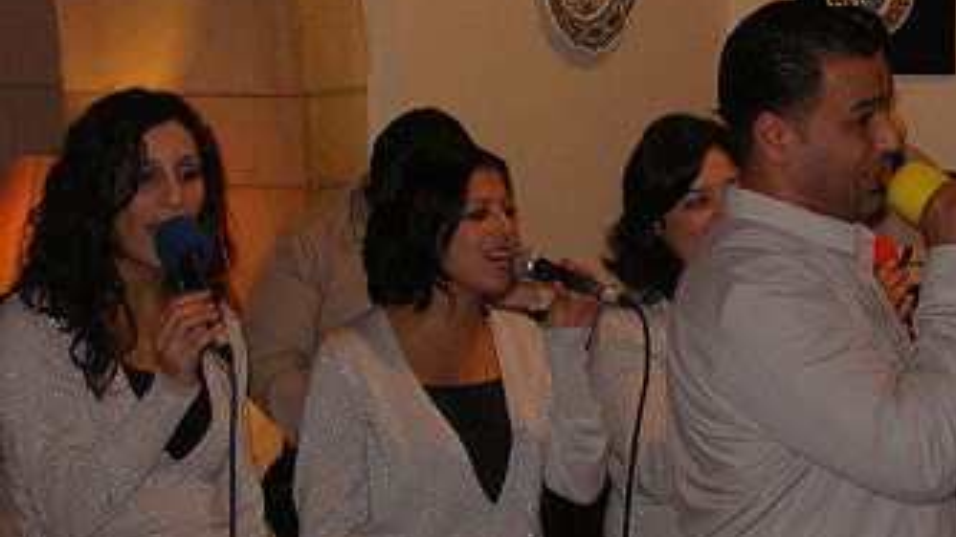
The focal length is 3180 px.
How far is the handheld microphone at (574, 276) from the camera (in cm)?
485.0
